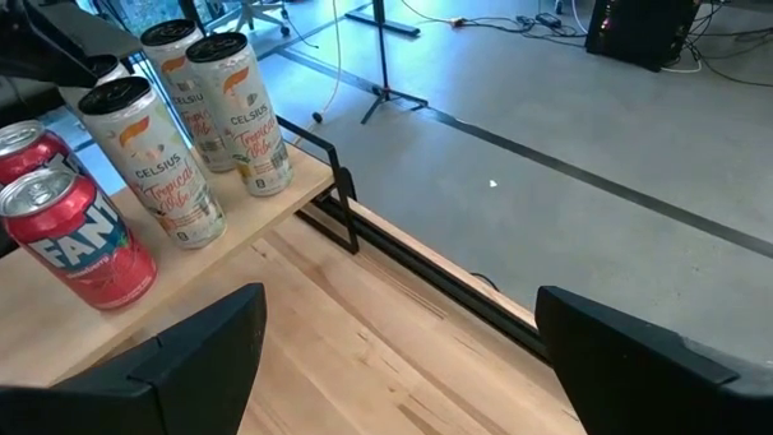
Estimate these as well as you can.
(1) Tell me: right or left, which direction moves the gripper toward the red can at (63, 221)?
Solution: Left.
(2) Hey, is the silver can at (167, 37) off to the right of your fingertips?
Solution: No.
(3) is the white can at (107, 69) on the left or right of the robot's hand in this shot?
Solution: Left.
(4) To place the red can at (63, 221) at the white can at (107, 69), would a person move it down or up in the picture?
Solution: Up.
